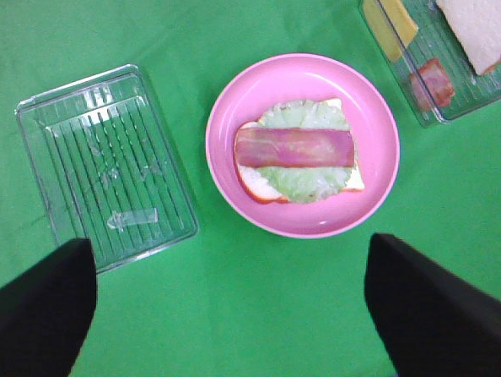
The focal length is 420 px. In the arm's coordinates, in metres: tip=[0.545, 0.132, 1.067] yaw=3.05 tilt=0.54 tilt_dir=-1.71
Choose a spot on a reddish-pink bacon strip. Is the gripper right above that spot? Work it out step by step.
Reddish-pink bacon strip: at (260, 146)
Spot straight below the gripper: (213, 239)
Offset right in the image ≈ 0.048 m
Offset up in the image ≈ 0.100 m
Image right, in the arm's axes = (cos(yaw), sin(yaw)) = (cos(3.05), sin(3.05)) = (-0.996, 0.091)
Image up, in the arm's axes = (-sin(yaw), cos(yaw)) = (-0.091, -0.996)
Move = offset right * image right + offset up * image up = 0.048 * (-0.996, 0.091) + 0.100 * (-0.091, -0.996) = (-0.057, -0.095) m
New position = tip + move = (0.545, 0.132) + (-0.057, -0.095) = (0.488, 0.037) m
Length of the move = sqrt((-0.057)^2 + (-0.095)^2) = 0.111 m
Lined up (within 0.02 m)? 0.111 >= 0.02, so no
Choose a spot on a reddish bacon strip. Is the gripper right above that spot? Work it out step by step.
Reddish bacon strip: at (434, 76)
Spot straight below the gripper: (213, 239)
Offset right in the image ≈ 0.219 m
Offset up in the image ≈ 0.166 m
Image right, in the arm's axes = (cos(yaw), sin(yaw)) = (cos(3.05), sin(3.05)) = (-0.996, 0.091)
Image up, in the arm's axes = (-sin(yaw), cos(yaw)) = (-0.091, -0.996)
Move = offset right * image right + offset up * image up = 0.219 * (-0.996, 0.091) + 0.166 * (-0.091, -0.996) = (-0.233, -0.145) m
New position = tip + move = (0.545, 0.132) + (-0.233, -0.145) = (0.312, -0.013) m
Length of the move = sqrt((-0.233)^2 + (-0.145)^2) = 0.274 m
Lined up (within 0.02 m)? 0.274 >= 0.02, so no
